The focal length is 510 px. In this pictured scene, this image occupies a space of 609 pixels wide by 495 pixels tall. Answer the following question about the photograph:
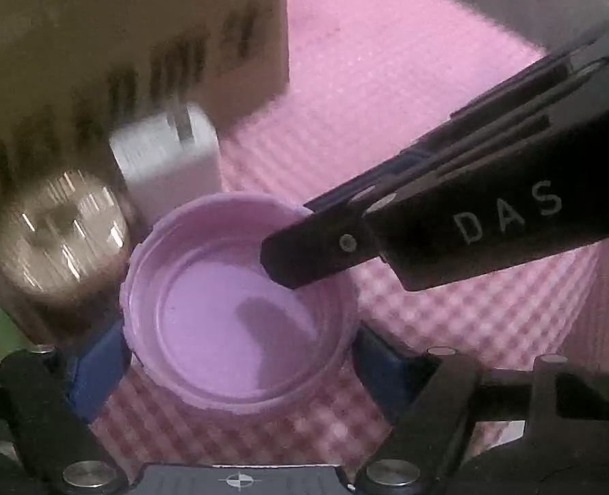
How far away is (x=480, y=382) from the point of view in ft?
0.307

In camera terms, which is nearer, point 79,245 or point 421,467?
point 421,467

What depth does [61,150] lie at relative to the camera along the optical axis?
0.631 feet

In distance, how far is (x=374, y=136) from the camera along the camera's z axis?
25.8cm

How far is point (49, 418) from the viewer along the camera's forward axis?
7.3 centimetres

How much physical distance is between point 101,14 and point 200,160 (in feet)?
0.231

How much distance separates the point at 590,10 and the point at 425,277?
537mm

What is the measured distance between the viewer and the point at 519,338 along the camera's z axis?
0.205 metres

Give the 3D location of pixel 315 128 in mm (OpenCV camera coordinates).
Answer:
(6, -61, 261)

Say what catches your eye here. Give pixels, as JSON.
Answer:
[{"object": "purple lid", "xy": [241, 309]}]

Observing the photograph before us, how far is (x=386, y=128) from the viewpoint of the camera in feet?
0.862

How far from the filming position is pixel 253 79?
0.836 feet

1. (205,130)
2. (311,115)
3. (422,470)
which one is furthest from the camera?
(311,115)

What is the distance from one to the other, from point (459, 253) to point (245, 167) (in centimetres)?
16.0

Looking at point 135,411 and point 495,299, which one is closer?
point 135,411

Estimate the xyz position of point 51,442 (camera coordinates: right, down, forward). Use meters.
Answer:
(-0.037, 0.030, 0.066)

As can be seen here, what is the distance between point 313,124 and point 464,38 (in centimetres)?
14.5

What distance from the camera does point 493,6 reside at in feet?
1.864
